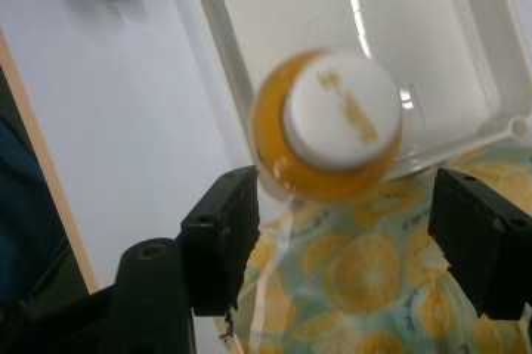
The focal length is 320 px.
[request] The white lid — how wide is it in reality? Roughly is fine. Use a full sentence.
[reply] From the image, the width of the white lid is estimated at 31 mm.
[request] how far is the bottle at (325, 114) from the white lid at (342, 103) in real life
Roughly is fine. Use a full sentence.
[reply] In the real scene, the white lid at (342, 103) and the bottle at (325, 114) are separated by 5 mm, point to point.
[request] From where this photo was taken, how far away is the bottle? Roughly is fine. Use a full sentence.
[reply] The range from the camera to the bottle is 84 mm.
